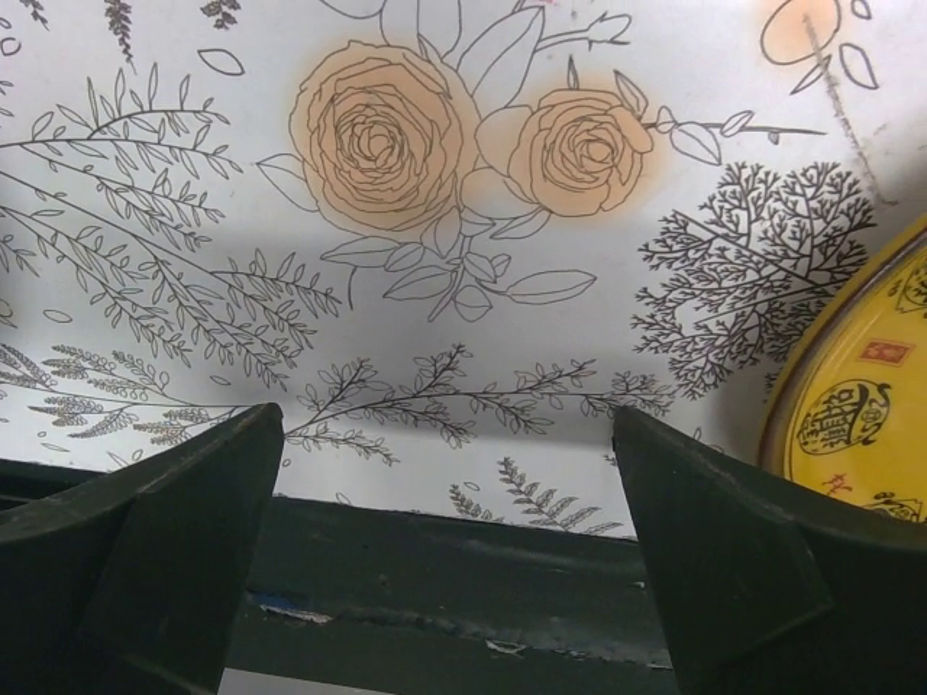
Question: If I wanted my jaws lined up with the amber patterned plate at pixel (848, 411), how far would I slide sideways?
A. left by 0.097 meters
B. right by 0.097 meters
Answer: B.

